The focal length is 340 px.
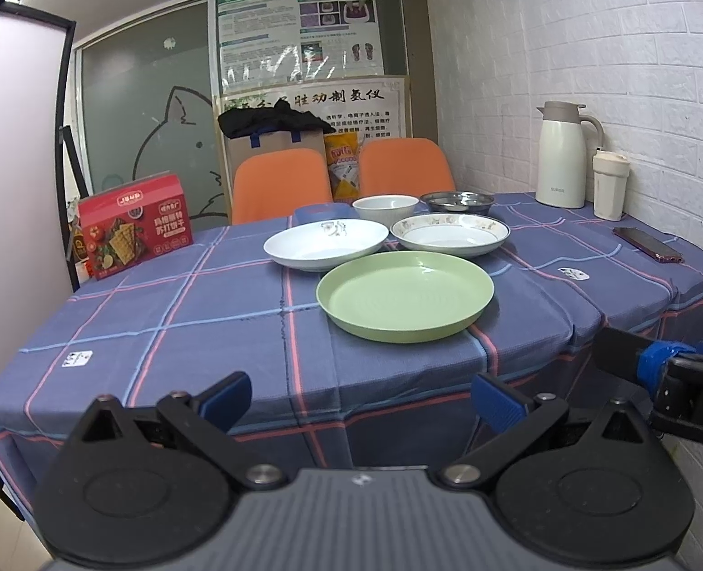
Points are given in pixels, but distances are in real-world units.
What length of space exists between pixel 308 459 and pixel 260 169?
3.459 feet

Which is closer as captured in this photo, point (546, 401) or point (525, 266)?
point (546, 401)

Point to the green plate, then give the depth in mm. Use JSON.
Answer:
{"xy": [404, 301], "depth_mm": 342}

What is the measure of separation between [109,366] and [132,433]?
0.282 metres

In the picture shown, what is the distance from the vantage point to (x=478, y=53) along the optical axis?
3.248 feet

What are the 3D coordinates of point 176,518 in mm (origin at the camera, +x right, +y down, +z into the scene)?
(-30, 39, 41)

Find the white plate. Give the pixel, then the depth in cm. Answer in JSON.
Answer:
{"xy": [326, 243], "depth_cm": 52.3}

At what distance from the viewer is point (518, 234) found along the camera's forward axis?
502mm

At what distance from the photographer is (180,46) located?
1199 mm

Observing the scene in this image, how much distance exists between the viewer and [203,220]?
1.618m

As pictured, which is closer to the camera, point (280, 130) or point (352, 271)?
point (352, 271)

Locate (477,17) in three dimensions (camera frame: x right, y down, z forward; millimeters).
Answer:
(457, -1010, 903)

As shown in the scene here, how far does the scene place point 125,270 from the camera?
54.0 centimetres

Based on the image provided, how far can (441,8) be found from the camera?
1.121 m

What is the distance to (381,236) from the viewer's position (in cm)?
47.3

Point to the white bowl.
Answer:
(386, 206)

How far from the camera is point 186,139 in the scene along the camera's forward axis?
143.0 centimetres

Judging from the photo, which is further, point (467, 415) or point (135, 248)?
point (135, 248)

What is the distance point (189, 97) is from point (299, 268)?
1489mm

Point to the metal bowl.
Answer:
(457, 201)

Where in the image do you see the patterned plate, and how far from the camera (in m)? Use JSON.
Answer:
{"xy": [450, 234], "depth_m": 0.506}

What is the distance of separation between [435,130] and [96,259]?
1.567 m

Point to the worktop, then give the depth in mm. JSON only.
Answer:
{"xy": [182, 309], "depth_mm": 374}
